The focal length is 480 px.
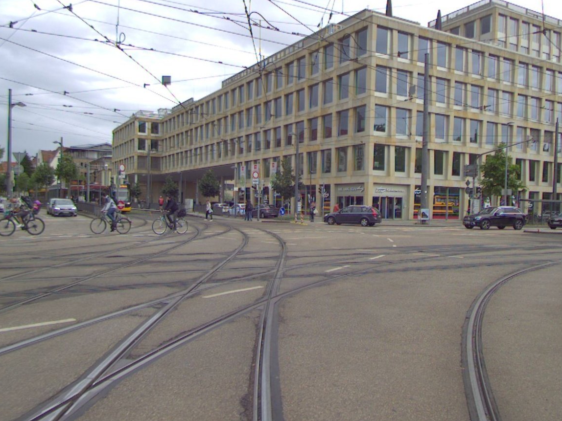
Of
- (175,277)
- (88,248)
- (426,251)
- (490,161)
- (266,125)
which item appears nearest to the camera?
(175,277)

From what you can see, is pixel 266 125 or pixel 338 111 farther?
pixel 266 125

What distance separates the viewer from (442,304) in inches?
288

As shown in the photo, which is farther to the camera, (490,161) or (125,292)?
(490,161)

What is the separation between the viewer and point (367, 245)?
17.1 meters

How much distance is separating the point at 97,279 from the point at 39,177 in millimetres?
74861

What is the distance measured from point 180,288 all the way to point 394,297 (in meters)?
3.53

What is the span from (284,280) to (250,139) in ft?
198

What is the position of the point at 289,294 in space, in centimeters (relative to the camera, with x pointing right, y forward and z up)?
(13, 797, -133)

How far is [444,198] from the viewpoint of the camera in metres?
53.3

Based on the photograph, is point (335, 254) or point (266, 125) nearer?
point (335, 254)

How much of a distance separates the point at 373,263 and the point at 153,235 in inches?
400

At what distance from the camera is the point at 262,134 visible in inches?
2603

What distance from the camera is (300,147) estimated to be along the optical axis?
57.1 meters

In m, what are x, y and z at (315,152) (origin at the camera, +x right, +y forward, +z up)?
(3.86, 54.67, 6.29)

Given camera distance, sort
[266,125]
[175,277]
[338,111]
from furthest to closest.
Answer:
[266,125] > [338,111] > [175,277]

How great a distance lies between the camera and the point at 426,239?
2023 centimetres

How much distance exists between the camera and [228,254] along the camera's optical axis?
519 inches

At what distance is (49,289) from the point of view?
25.9 ft

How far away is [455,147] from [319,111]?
1530 cm

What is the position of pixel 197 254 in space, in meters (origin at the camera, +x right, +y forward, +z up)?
(-2.30, 13.14, -1.15)

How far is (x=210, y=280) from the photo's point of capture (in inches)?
357

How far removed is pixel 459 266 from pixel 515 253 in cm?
435
